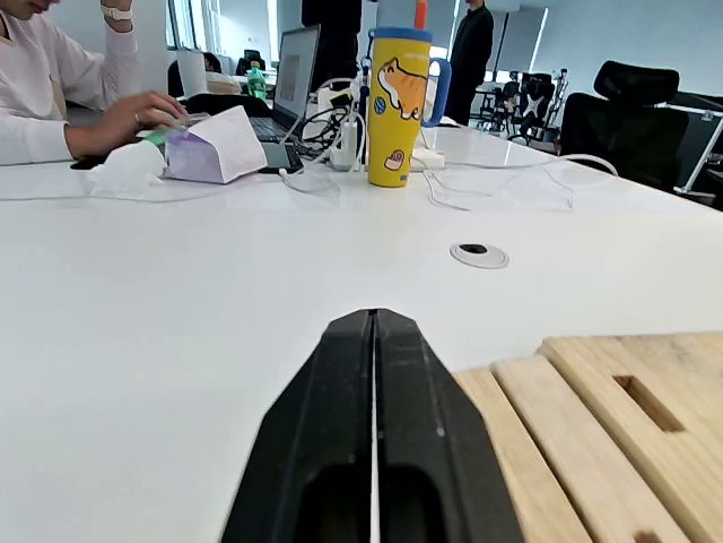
The camera's distance to point <532, 343> comes out to 23.4cm.
The camera's distance to point <603, 247> comes out to 39.7cm.
The camera's distance to point <541, 468> comes out to 13.4cm.
